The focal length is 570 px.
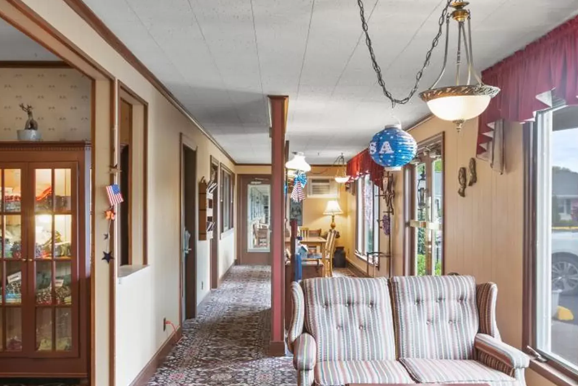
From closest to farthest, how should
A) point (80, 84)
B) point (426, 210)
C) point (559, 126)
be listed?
point (559, 126), point (80, 84), point (426, 210)

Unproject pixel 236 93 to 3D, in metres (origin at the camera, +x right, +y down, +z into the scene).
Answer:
(-0.50, -0.94, 5.51)

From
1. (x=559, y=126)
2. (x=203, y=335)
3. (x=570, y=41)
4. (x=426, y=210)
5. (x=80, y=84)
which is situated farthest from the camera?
(x=426, y=210)

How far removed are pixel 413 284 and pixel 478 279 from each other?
1.44 metres

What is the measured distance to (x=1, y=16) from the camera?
260 cm

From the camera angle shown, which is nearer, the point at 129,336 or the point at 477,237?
the point at 129,336

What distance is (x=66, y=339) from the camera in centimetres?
439

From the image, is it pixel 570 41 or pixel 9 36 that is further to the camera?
pixel 9 36

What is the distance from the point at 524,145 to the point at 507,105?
32cm

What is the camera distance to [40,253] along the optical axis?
4.38 m

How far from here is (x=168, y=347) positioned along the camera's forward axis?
546 cm

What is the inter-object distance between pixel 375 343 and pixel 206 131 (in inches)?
207

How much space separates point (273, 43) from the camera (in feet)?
12.5

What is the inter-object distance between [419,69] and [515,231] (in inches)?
56.1

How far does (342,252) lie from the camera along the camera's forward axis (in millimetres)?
13515

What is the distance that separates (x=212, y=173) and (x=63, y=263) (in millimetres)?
4983

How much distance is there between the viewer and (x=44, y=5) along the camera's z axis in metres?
2.74

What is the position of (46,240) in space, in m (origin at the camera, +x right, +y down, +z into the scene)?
(-1.85, 0.37, 4.39)

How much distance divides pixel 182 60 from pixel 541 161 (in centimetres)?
267

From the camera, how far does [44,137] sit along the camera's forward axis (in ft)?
15.1

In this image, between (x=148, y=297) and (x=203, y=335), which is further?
(x=203, y=335)

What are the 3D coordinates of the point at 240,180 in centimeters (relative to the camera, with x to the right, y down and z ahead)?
(-115, -28, 1363)

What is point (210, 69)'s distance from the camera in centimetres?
458
